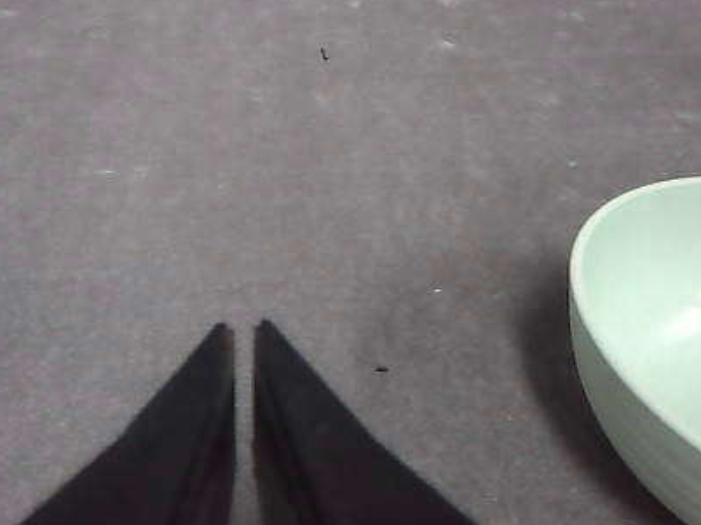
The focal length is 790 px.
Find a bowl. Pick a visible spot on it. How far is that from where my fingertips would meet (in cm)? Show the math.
Where the fingertips would meet: pixel (251, 346), depth ≈ 12.3 cm
Bowl: pixel (694, 347), depth ≈ 26.9 cm
Ahead = object depth - fingertip depth = 26.9 - 12.3 = 14.6 cm
Right of the fingertips ≈ 15.1 cm
Down from the fingertips ≈ 3.5 cm
Total distance = √(ahead² + right² + down²) = √(14.6² + 15.1² + 3.5²) = 21.3 cm
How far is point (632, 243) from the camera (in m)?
0.258
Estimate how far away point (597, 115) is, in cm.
41.7
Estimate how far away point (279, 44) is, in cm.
49.7
